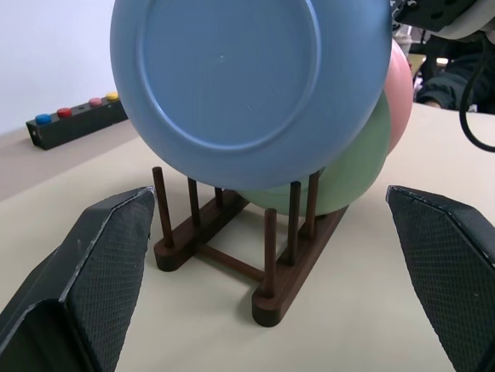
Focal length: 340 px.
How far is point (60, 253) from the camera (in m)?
0.064
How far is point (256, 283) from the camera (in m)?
0.276
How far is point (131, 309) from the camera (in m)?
0.081
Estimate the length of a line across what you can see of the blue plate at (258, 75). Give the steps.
True span ≈ 17.7 cm
Endpoints: (114, 75), (385, 75)
Span in pixels = 385 − 114 = 271 px
